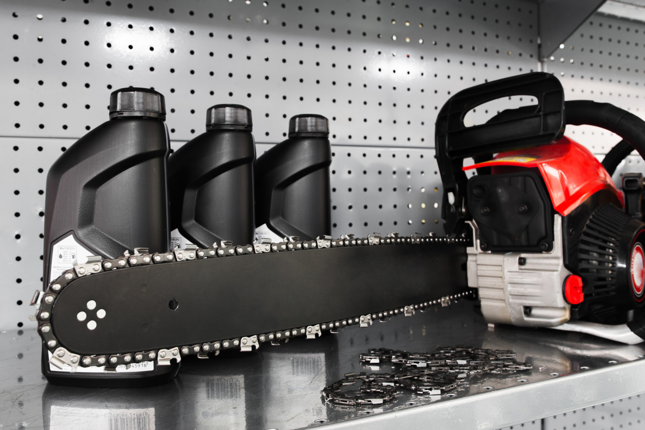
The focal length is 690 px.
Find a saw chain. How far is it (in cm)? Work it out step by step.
Pixel: (215, 346)
Opposite edges: (40, 323), (466, 243)
Apparent size = √((466 − 40)² + (323 − 243)²) = 433 px
Physical size ≈ 32.8 cm
Depth = focal length × physical size ÷ apparent size = 690 × 32.8 ÷ 433 = 52.3 cm
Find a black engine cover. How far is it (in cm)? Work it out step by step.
Pixel: (511, 211)
Opposite edges: (471, 178), (552, 245)
Apparent size = √((552 − 471)² + (245 − 178)²) = 105 px
Physical size ≈ 10.7 cm
Depth = focal length × physical size ÷ apparent size = 690 × 10.7 ÷ 105 = 70.3 cm
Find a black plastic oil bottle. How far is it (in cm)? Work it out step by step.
Pixel: (111, 186)
Opposite edges: (47, 283), (157, 93)
Apparent size = √((157 − 47)² + (283 − 93)²) = 220 px
Physical size ≈ 17.1 cm
Depth = focal length × physical size ÷ apparent size = 690 × 17.1 ÷ 220 = 53.6 cm
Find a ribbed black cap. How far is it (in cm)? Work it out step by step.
Pixel: (137, 103)
Opposite edges: (109, 102), (165, 104)
Apparent size = √((165 − 109)² + (104 − 102)²) = 56 px
Physical size ≈ 4.3 cm
Depth = focal length × physical size ÷ apparent size = 690 × 4.3 ÷ 56 = 53.0 cm
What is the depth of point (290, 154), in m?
0.708
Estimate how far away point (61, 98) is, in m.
0.755
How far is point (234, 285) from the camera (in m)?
0.546
